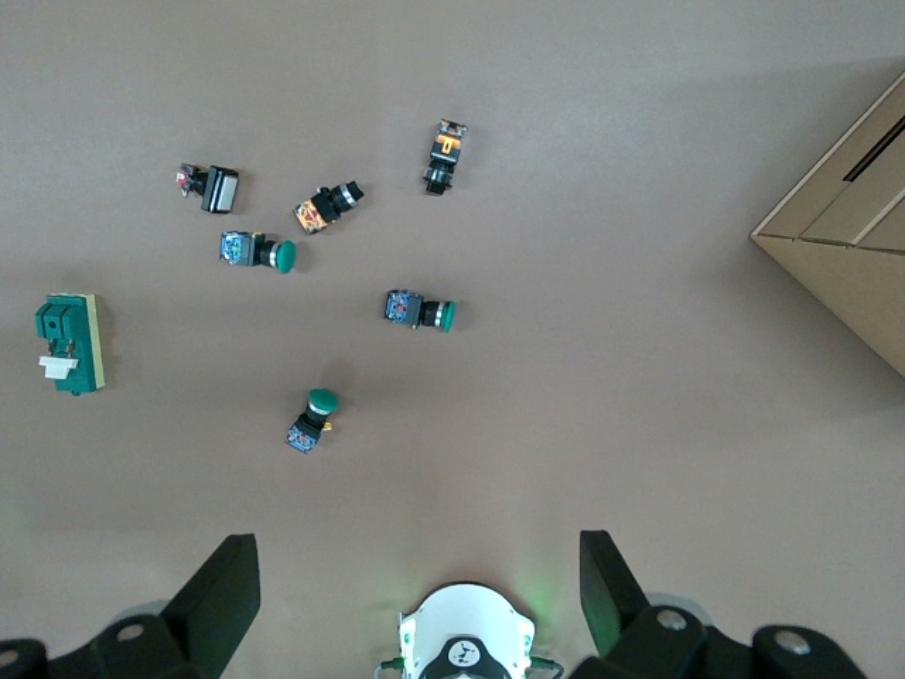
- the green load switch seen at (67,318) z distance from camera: 64 centimeters
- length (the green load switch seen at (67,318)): 12 centimeters
